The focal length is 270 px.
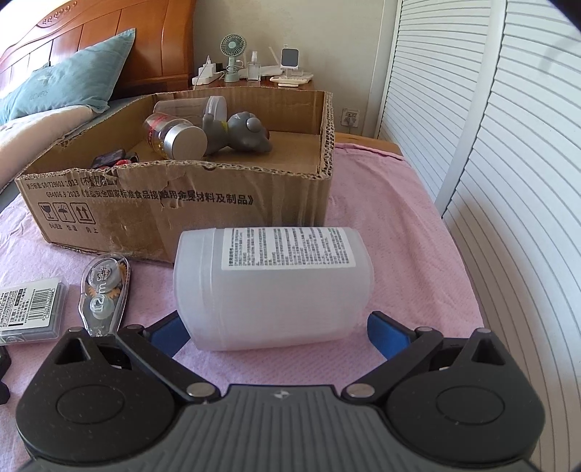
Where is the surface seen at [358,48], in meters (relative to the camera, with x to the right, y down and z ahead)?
(0.344, -0.892, 0.921)

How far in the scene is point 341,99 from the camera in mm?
1111

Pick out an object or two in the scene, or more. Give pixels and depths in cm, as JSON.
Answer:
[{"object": "white translucent container", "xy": [272, 287], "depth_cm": 10.5}, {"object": "grey toy", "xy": [236, 134], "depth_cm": 25.5}, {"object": "cardboard box", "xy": [182, 203], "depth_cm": 13.8}]

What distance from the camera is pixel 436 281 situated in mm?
176

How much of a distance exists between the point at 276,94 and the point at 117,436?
1.175 feet

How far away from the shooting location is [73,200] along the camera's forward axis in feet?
0.476

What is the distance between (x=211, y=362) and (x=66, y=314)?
11.8 cm

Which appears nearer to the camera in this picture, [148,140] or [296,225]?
[296,225]

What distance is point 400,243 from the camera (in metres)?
0.208

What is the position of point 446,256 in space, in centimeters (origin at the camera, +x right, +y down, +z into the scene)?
(13.9, 0.7, 19.8)

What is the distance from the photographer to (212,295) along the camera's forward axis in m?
0.103

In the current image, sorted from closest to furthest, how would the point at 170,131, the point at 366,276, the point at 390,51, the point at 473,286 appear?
the point at 366,276 < the point at 170,131 < the point at 473,286 < the point at 390,51

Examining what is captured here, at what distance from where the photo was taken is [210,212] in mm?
140

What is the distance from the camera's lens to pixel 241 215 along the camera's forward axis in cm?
13.8

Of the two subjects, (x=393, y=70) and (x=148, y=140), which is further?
(x=393, y=70)

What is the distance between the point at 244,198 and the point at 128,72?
122.3 cm

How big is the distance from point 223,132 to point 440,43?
28.02 inches

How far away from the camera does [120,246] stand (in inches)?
6.78
